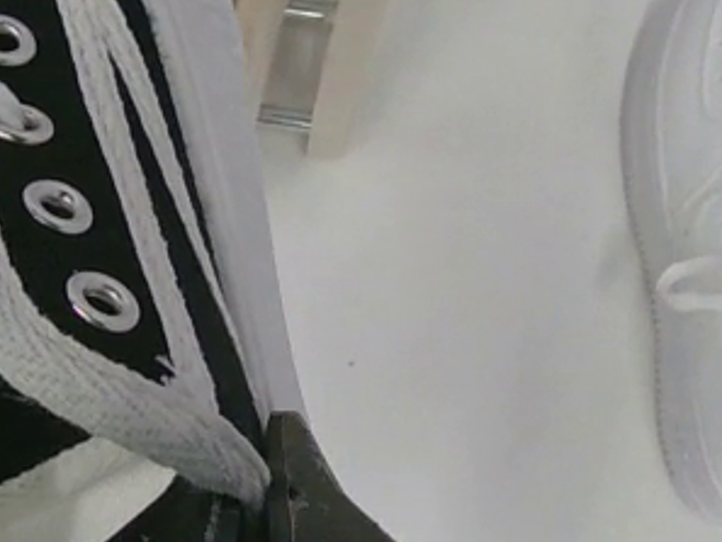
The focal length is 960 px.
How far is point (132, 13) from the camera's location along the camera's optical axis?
14.6cm

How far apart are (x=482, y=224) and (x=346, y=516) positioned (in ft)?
1.259

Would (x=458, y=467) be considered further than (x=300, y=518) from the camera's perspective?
Yes

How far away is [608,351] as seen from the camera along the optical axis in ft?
1.530

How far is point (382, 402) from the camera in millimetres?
444

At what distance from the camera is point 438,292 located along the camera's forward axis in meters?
0.461

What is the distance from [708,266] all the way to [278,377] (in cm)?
31.7

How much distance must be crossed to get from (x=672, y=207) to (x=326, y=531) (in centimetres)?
39.0

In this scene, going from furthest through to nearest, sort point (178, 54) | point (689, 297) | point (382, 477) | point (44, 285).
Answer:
point (382, 477) → point (689, 297) → point (178, 54) → point (44, 285)

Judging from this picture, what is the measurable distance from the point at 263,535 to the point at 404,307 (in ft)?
1.200

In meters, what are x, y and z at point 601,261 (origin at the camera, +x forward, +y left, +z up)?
(0.477, -0.117, 0.004)

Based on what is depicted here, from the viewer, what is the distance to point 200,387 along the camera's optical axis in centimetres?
12.2

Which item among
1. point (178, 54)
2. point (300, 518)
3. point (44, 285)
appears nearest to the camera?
point (300, 518)

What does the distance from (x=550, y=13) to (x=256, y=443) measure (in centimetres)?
43.1

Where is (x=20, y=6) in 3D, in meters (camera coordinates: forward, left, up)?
(0.135, 0.049, 0.039)

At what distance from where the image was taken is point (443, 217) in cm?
47.1

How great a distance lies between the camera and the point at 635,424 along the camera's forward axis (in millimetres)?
460

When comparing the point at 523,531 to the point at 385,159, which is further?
the point at 385,159

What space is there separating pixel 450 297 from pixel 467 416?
0.057 meters

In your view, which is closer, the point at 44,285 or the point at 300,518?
the point at 300,518

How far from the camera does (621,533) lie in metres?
0.446

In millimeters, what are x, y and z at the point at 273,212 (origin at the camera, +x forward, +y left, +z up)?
(459, 43, 28)

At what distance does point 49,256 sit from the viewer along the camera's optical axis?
4.69 inches
